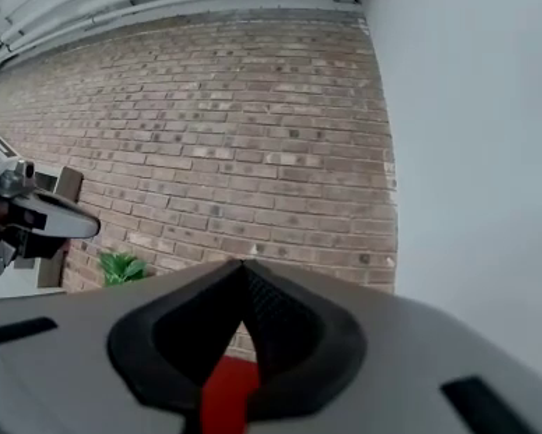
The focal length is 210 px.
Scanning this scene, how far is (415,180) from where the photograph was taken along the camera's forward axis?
66.7 centimetres

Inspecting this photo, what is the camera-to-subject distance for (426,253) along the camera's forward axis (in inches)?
23.61

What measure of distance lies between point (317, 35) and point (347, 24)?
0.232 meters

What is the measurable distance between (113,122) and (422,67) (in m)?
1.438

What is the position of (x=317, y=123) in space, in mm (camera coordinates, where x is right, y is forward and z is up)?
(208, 825, 387)

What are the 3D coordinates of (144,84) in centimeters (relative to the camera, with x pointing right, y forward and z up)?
(-70.4, 87.2, 70.9)

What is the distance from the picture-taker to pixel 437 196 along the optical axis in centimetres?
55.2

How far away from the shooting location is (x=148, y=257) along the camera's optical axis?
0.802 metres

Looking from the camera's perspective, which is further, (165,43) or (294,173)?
(165,43)

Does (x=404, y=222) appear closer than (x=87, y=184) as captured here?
Yes

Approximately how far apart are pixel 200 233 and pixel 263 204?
271 mm

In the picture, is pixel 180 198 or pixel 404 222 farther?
pixel 180 198

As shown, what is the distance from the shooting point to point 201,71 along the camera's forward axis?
866 mm

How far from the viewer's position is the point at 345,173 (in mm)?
806

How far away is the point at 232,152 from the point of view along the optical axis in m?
0.827

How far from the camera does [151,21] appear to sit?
3.036 feet

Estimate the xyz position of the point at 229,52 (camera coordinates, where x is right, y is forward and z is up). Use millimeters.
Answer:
(-205, 873, 868)

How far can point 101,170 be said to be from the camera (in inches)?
33.06

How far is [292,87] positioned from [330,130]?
27.7cm

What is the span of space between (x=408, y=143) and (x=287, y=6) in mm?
1126

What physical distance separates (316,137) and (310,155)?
8.6 cm
